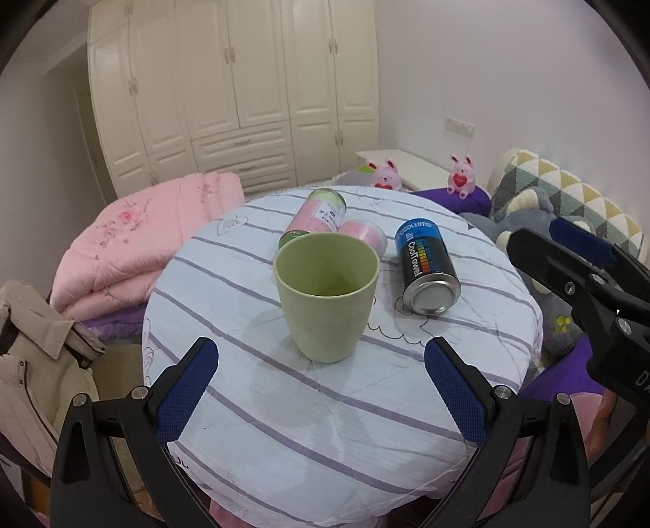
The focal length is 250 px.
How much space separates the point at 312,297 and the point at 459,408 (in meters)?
0.111

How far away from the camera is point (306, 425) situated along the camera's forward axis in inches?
7.03

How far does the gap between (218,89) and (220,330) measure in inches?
76.24

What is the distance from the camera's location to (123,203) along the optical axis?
43.29 inches

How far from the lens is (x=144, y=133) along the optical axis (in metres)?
1.400

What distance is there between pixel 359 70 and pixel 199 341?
2282mm

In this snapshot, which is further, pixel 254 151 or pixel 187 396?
pixel 254 151

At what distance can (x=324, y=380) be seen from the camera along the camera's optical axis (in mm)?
213

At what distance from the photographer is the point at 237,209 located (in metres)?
0.501

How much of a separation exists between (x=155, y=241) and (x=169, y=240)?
61mm

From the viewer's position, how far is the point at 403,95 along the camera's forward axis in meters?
1.481

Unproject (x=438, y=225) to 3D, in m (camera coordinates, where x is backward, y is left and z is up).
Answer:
(-0.402, -0.209, 0.074)

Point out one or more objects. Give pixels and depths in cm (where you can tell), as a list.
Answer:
- pale green cup [327, 296]
- beige jacket [36, 366]
- pink quilt [134, 243]: 74.4 cm
- round striped table [325, 426]: 17.7 cm

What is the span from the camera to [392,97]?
1.618 m

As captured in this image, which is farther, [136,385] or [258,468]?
[136,385]

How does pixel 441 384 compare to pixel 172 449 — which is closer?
pixel 441 384

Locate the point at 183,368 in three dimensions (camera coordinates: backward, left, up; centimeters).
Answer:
(-7.9, 5.2, -3.8)

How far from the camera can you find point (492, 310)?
0.252 meters
